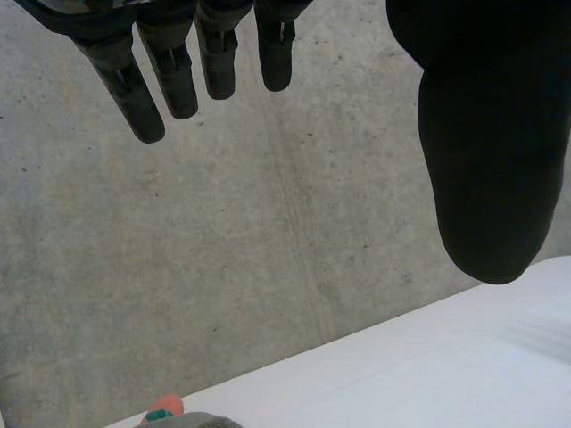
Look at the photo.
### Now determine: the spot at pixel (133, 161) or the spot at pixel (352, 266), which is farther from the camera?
The spot at pixel (352, 266)

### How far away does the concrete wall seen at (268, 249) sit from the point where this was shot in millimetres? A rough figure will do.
697mm

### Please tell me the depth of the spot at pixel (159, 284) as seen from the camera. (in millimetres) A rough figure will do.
643mm

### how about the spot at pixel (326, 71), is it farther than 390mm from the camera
Yes

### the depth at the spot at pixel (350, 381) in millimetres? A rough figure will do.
541mm

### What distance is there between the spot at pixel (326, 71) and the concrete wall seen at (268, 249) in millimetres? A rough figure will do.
393mm

